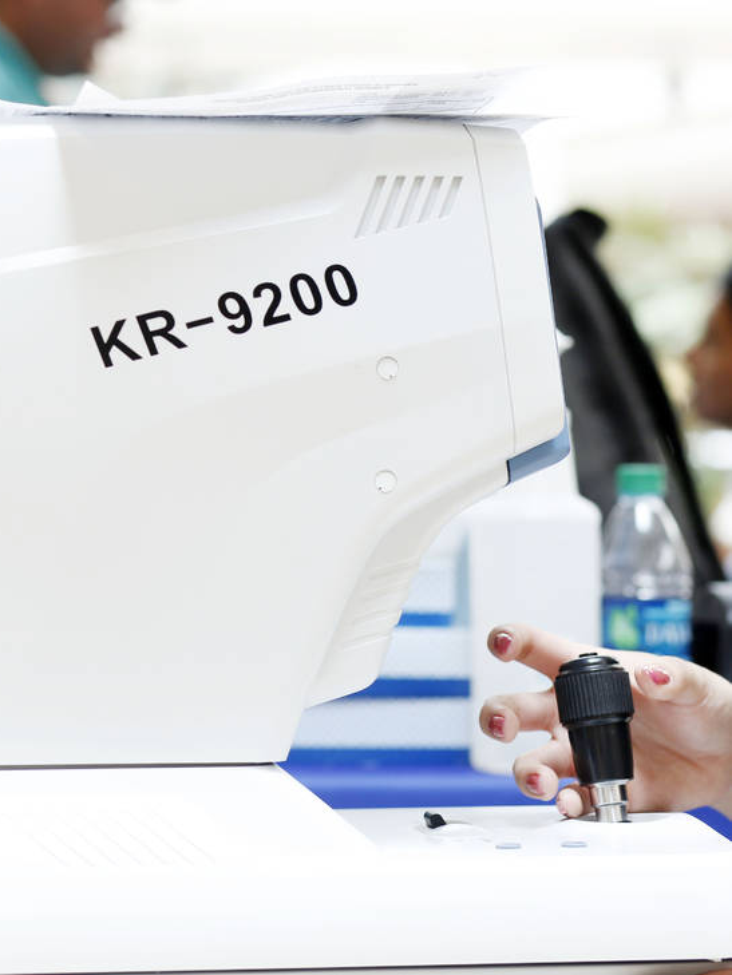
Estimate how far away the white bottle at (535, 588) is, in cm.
307.8
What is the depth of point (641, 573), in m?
3.542
